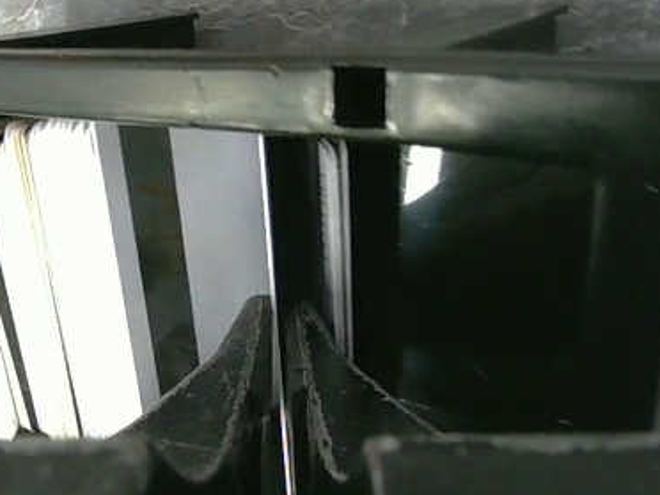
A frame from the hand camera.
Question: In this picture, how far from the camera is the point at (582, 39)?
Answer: Approx. 13.8 cm

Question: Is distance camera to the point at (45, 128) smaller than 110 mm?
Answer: No

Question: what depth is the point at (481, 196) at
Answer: Approx. 12.7 cm

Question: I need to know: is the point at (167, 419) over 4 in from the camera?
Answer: No

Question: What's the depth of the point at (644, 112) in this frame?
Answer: Approx. 6.7 cm

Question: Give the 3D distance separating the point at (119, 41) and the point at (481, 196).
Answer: Approx. 9.1 cm

